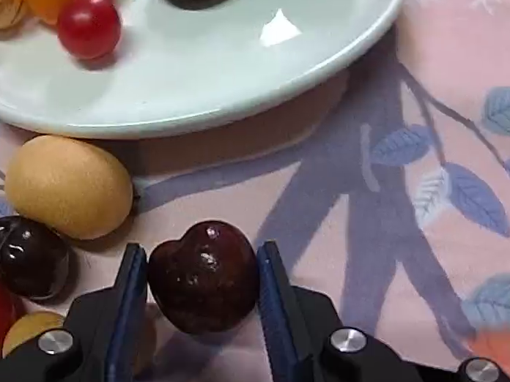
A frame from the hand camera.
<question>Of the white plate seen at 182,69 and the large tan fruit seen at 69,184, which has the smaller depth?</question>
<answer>The large tan fruit is closer to the camera.</answer>
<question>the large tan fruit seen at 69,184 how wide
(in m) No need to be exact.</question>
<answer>roughly 0.03m</answer>
